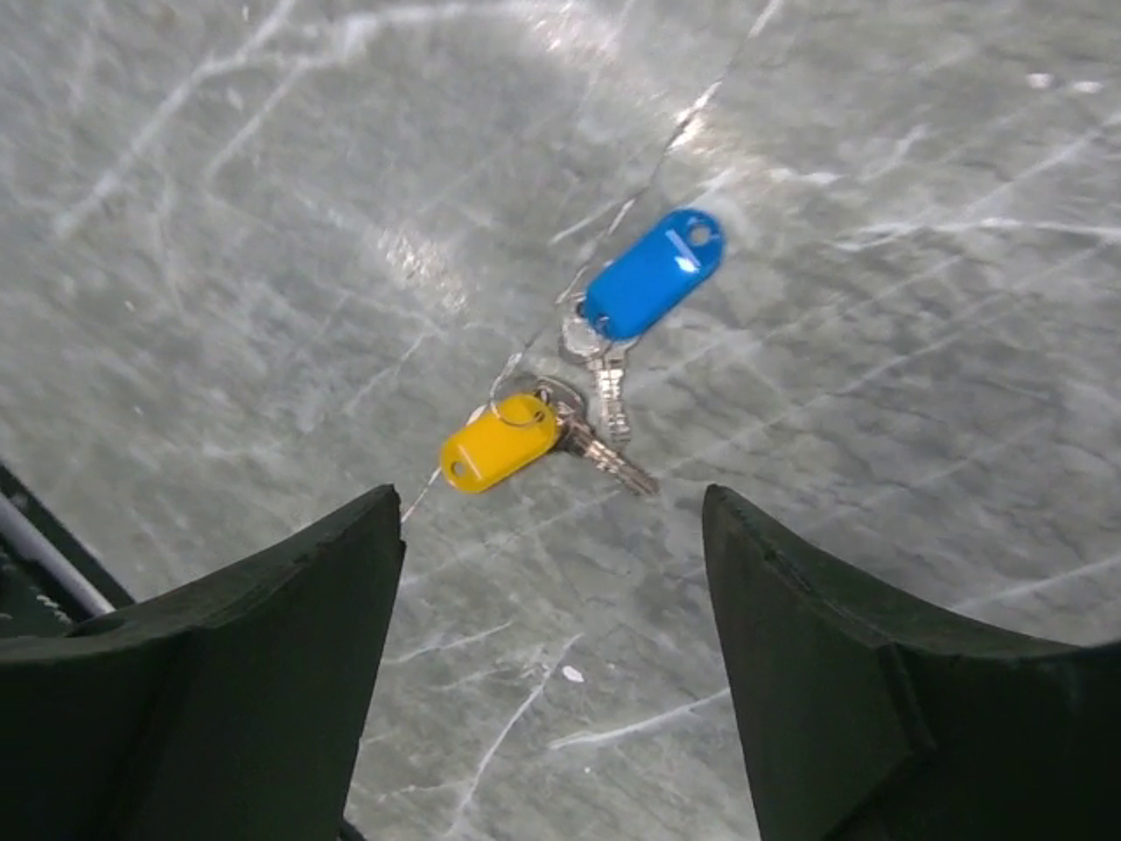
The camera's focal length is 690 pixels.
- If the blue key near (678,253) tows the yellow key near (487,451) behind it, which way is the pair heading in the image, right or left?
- Right
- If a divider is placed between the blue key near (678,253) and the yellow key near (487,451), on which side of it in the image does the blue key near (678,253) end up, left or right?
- Right
